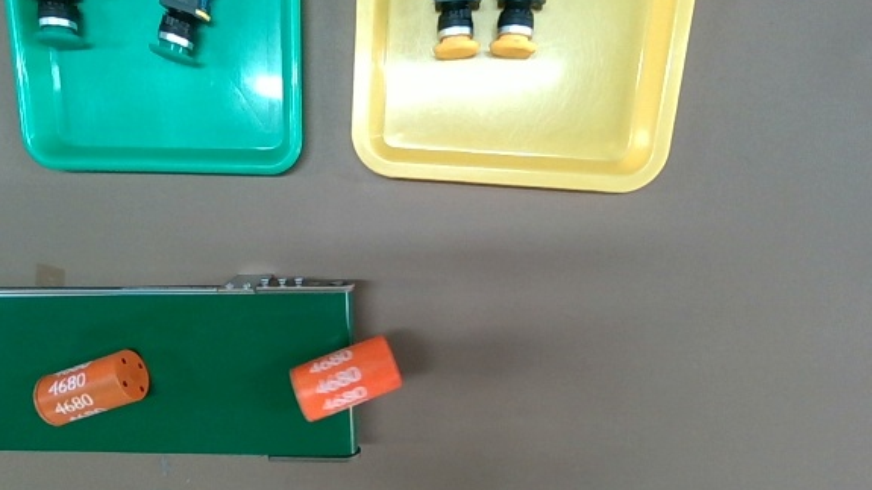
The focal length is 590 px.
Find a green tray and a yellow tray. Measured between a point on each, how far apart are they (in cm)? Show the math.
Green tray: at (105, 106), depth ≈ 53.0 cm
Yellow tray: at (574, 117), depth ≈ 51.0 cm
Difference in the image plane ≈ 42.0 cm
Depth difference = 53.0 - 51.0 = 2.0 cm
Straight-line distance = √(difference in the image plane² + depth difference²) = √(42.0² + 2.0²) = 42.0 cm
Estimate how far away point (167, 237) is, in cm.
55.6
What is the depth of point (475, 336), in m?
0.56
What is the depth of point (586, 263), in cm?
53.6
